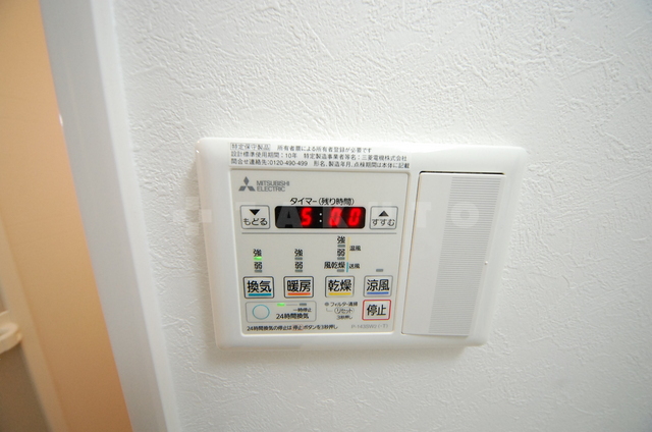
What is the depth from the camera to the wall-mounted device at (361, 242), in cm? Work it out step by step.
Edge pixels: (203, 238), (508, 238)
Real size across the view ≈ 17.7 cm
Size in the image = 508 - 203 = 305 px
Focal length ≈ 220 px
Depth = focal length * real size / size in the image = 220 * 17.7 / 305 = 12.8 cm
